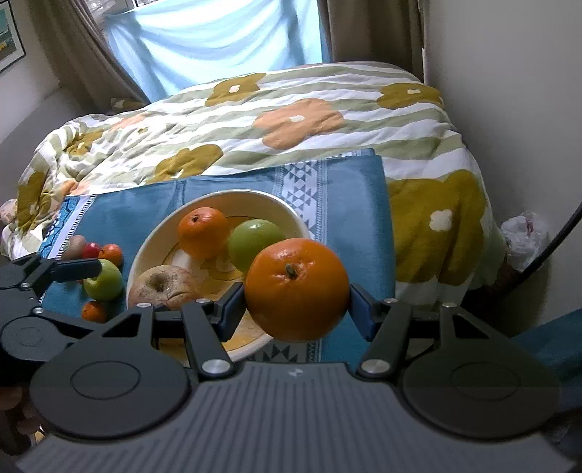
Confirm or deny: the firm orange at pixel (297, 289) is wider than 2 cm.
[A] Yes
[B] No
A
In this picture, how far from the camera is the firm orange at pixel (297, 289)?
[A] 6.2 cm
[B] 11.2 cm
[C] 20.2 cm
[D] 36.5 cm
B
